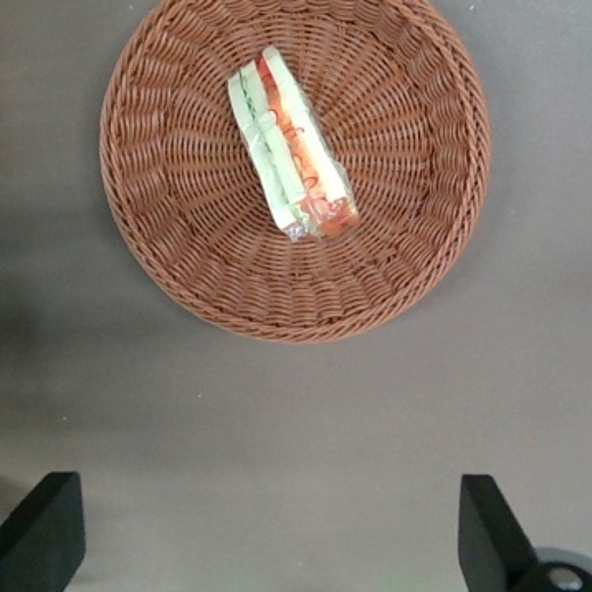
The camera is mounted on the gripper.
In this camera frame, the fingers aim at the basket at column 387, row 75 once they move up.
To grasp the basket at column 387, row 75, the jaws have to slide right.
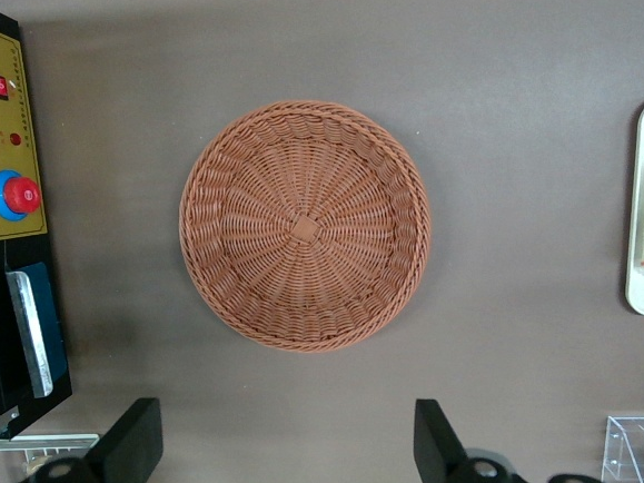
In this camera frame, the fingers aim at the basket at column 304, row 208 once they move up.
